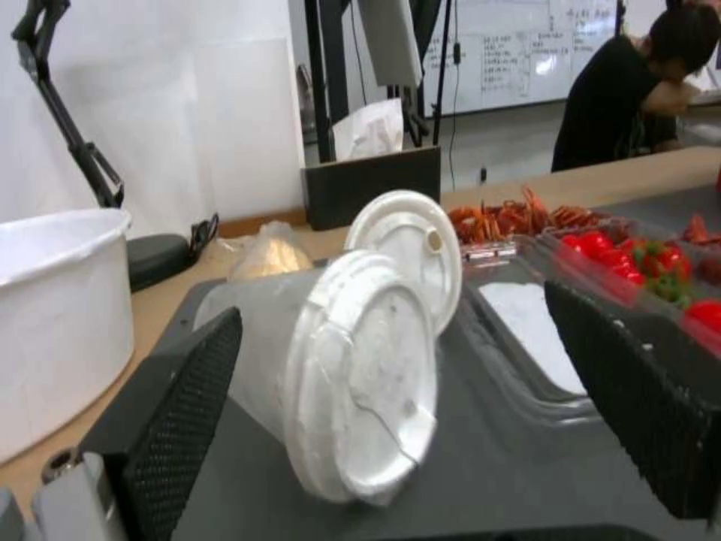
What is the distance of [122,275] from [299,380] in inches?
9.53

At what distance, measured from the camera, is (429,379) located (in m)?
0.176

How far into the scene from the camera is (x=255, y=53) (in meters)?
0.581

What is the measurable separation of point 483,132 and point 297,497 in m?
2.962

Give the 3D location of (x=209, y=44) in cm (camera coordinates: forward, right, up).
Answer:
(59.0, -24.3, 27.9)

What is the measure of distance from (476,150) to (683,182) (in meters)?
2.404

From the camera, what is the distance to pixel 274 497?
0.186m

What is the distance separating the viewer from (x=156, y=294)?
44.8 centimetres

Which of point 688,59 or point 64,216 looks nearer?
point 64,216

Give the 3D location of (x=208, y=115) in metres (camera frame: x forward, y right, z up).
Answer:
(0.593, -0.246, 0.193)

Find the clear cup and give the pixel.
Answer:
[338,375]

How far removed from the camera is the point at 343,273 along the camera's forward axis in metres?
0.151

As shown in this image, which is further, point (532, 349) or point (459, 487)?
point (532, 349)

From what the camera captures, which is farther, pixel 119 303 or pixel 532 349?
pixel 119 303

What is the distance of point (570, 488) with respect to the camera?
0.167 meters

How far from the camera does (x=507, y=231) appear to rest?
0.387 meters

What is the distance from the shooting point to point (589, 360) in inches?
3.65

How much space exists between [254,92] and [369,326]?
53.3 cm
